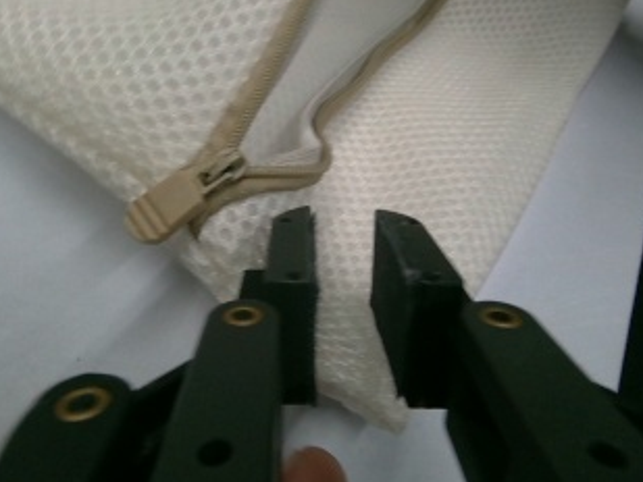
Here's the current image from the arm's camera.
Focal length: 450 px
Please estimate how far the spot at pixel (219, 327) lies from the spot at pixel (381, 300). Answer in centimetres.
Answer:
About 3.5 cm
Please estimate how far the spot at pixel (159, 55) lies from the spot at pixel (377, 163). Answer in centimetres.
Answer:
About 7.5 cm
Please estimate how far the spot at pixel (236, 312) lies from the spot at pixel (473, 360). Answer in centimetres.
Answer:
About 3.6 cm
Which lies at the greater depth: the spot at pixel (159, 55) or the spot at pixel (219, 327)?
Answer:
The spot at pixel (159, 55)
Could you estimate how far the spot at pixel (496, 88) is from the camera? Answer in centimetres.
Answer:
About 19.3 cm
Out of the spot at pixel (377, 163) and the spot at pixel (473, 360), which one is the farther away?
Answer:
The spot at pixel (377, 163)
How far is the spot at pixel (381, 300) from where the picture was taken? Answer in centimetres.
Answer:
About 9.0 cm
What depth would a depth sensor at the camera report for the spot at pixel (236, 312)? Answer in centimetres.
Answer:
About 7.2 cm
